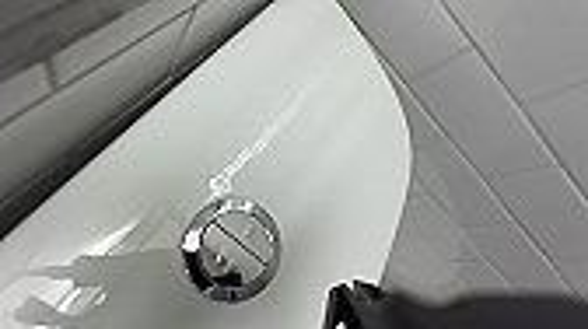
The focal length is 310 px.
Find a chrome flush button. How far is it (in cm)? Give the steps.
Pixel: (232, 236)
Edge pixels: (183, 248), (278, 248)
Size in the image = 278 - 183 = 95 px
Physical size ≈ 5.9 cm
Distance from the camera = focal length * physical size / size in the image = 310 * 5.9 / 95 = 19.3 cm
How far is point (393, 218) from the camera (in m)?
0.263
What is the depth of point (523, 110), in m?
0.310
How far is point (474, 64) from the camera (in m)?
0.308
